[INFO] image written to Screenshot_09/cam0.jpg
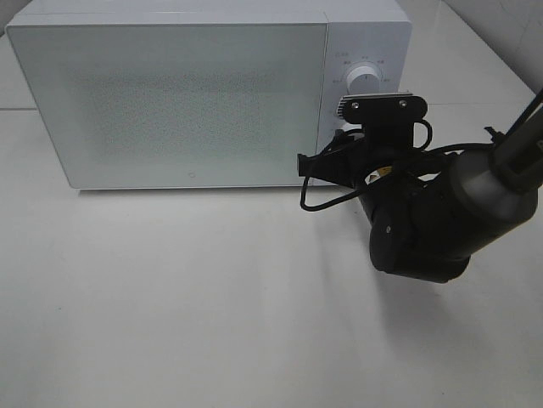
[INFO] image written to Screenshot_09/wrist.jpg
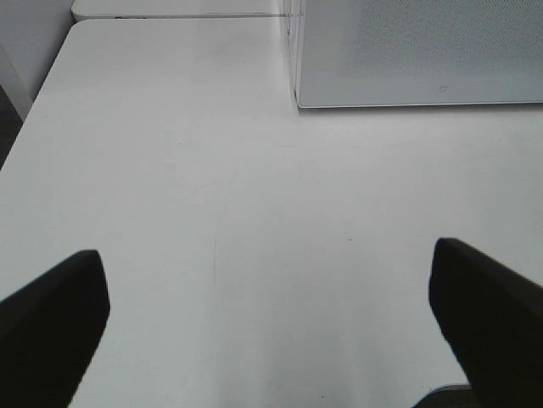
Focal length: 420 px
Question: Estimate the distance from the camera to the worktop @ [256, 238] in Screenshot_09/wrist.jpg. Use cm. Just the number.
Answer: 41.9

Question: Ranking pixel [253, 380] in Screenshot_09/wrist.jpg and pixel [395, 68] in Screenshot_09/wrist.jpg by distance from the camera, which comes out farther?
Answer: pixel [395, 68] in Screenshot_09/wrist.jpg

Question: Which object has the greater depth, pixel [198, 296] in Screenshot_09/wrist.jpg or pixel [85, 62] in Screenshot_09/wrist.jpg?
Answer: pixel [85, 62] in Screenshot_09/wrist.jpg

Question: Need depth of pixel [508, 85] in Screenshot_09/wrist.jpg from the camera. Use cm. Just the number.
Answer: 51.4

